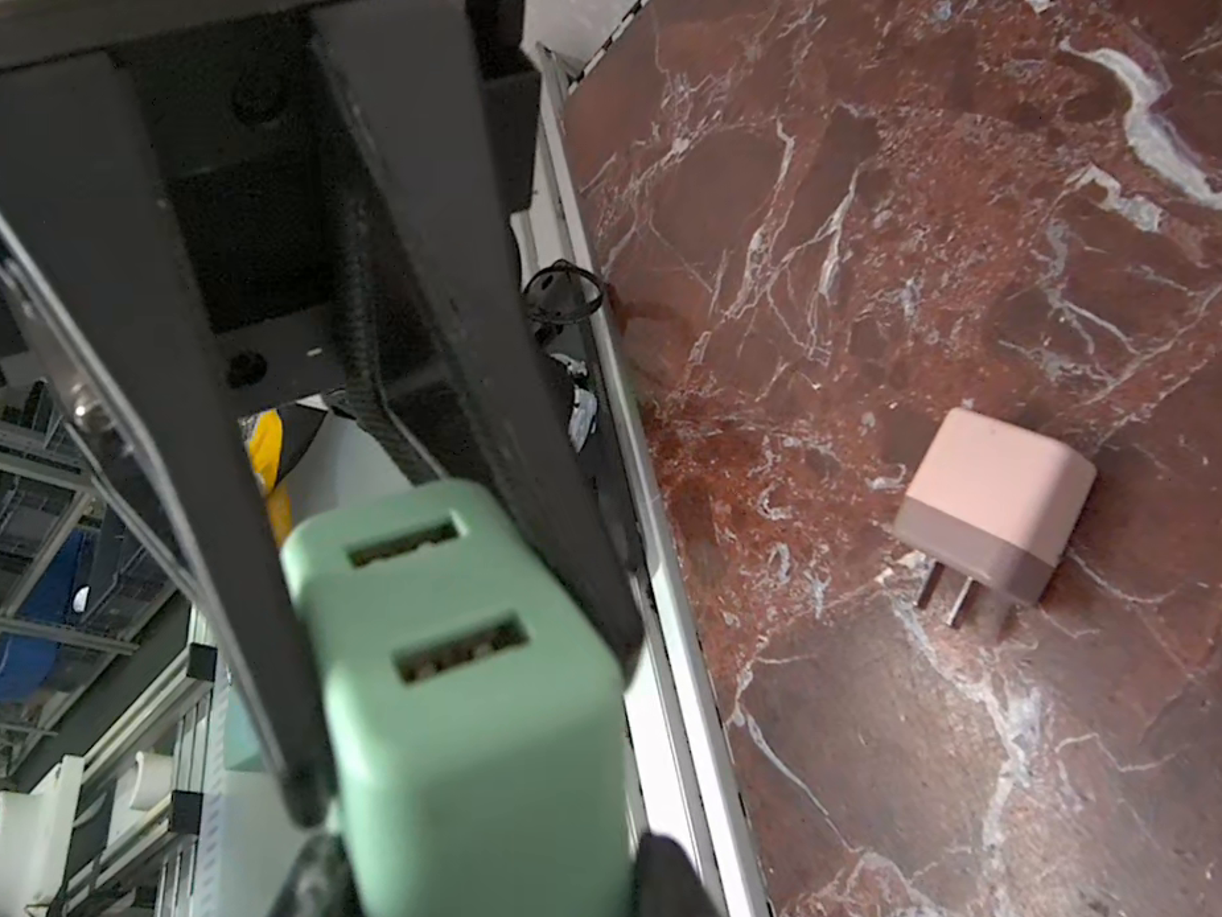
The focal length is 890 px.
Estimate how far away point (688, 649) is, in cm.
38.1
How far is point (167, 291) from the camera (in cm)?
9.3
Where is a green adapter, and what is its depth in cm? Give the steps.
Position in the image: (465, 662)
Endpoints: (335, 823), (624, 766)
Apparent size = √((624 − 335)² + (823 − 766)²) = 295 px
True size ≈ 2.6 cm
Distance = focal length × true size ÷ apparent size = 890 × 2.6 ÷ 295 = 7.8 cm
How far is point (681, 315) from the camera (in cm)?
45.4
